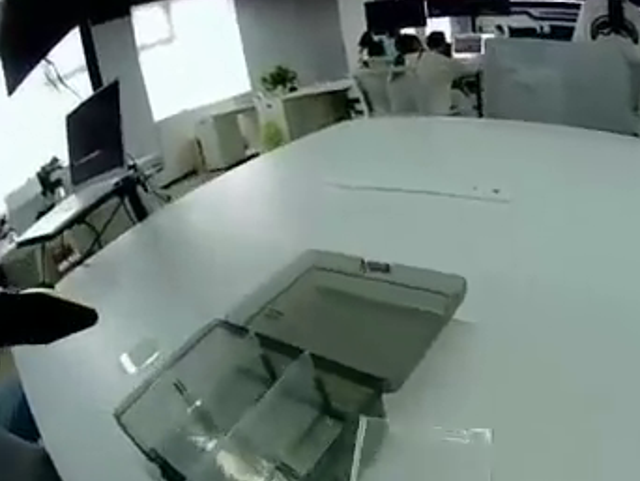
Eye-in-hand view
how far between the spot at (197, 88) and the spot at (485, 12)
[1] 19.7 feet [2] 11.9 feet [3] 7.2 feet
2
how far between the spot at (141, 102) and the spot at (154, 276)
[1] 8.0 feet [2] 29.7 feet [3] 15.4 feet
3
how far between the attached lid at (354, 317) and the spot at (392, 72)
[1] 7.6 feet [2] 14.7 feet [3] 3.9 feet
1
how far between the spot at (182, 242) and the spot at (300, 47)
[1] 38.5 feet [2] 19.5 feet [3] 9.9 feet [4] 5.0 feet
2
From where this photo was taken, how far away is the attached lid at (354, 317)?
[1] 0.6 feet [2] 1.0 feet [3] 1.4 feet [4] 2.2 feet
2
Please tell me the depth of the spot at (197, 88) as seen from the camera.
[1] 15.9 feet [2] 34.6 feet
1
So how far away from us is the spot at (392, 72) in this picture?
[1] 7.5 feet [2] 4.6 feet
1
